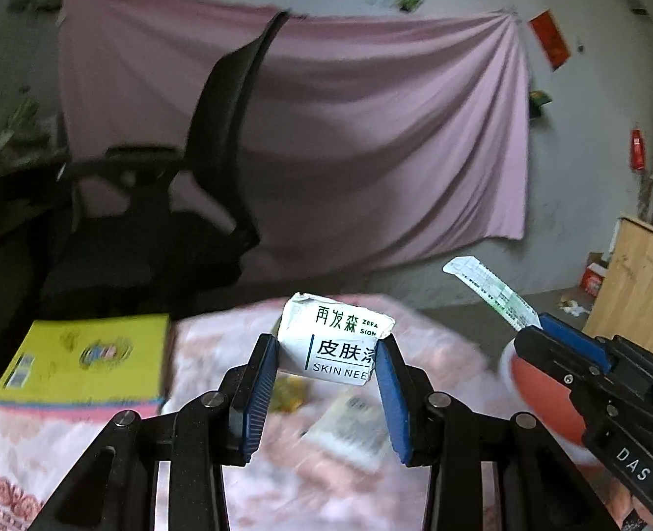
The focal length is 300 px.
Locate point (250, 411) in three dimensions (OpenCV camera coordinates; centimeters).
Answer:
(-2.1, 4.0, 7.4)

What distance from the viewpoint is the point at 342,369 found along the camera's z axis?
116 millimetres

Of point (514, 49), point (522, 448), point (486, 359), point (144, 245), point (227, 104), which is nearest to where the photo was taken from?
point (522, 448)

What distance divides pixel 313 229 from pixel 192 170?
66.7cm

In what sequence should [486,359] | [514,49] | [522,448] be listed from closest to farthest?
[522,448]
[486,359]
[514,49]

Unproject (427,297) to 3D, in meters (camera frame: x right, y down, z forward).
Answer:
(0.483, 0.151, 1.379)

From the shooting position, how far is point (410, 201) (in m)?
1.09

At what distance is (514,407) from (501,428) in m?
0.24

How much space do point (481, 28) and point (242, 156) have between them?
1.16 m

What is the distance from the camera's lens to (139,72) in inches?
25.64

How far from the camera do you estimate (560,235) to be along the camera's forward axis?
4.920 ft

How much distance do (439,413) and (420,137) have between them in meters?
1.12

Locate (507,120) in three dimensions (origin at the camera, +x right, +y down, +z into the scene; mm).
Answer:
(802, -638, 1048)

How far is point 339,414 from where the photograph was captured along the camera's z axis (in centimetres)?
22.8

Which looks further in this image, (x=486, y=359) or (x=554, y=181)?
(x=554, y=181)

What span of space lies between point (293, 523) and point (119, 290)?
1.399 ft

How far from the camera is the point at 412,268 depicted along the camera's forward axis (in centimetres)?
128.1

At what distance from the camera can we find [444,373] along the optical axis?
0.911 ft

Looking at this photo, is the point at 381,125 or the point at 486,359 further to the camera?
the point at 381,125

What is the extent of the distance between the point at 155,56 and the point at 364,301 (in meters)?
0.93

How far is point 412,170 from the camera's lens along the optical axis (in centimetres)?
105.6

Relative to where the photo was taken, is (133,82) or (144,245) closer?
(144,245)

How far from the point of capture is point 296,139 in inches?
35.47
